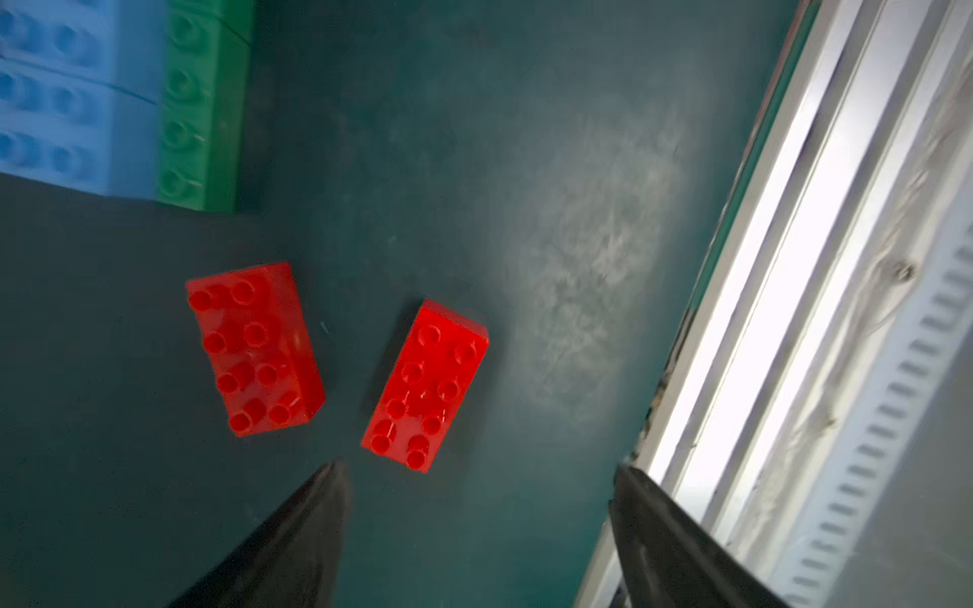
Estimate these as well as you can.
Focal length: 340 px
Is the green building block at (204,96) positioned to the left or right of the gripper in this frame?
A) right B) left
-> B)
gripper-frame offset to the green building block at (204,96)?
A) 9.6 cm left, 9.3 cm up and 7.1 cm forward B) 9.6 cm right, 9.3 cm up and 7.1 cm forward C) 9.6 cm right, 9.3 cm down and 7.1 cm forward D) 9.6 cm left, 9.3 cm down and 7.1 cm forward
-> A)
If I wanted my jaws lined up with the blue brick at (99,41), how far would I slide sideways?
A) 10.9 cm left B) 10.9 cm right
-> A)
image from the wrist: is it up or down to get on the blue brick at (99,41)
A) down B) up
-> B)
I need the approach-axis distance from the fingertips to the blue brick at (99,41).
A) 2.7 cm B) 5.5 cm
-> B)
